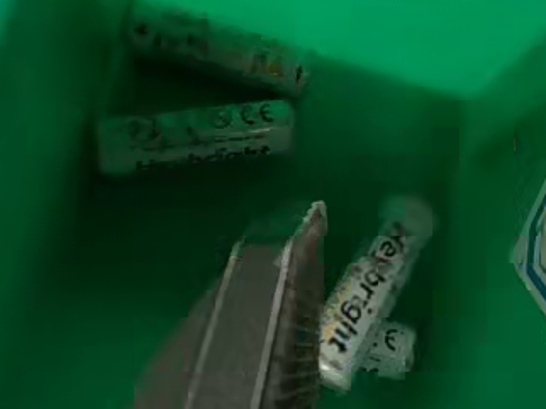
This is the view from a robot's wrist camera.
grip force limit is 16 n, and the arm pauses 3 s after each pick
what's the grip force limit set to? 16 n
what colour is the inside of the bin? green
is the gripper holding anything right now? it doesn't look like it's holding anything.
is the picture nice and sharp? no, it's a bit blurry and dim
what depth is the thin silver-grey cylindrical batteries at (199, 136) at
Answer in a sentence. Looking through the camera, the thin silver-grey cylindrical batteries at (199, 136) is about 178mm away.
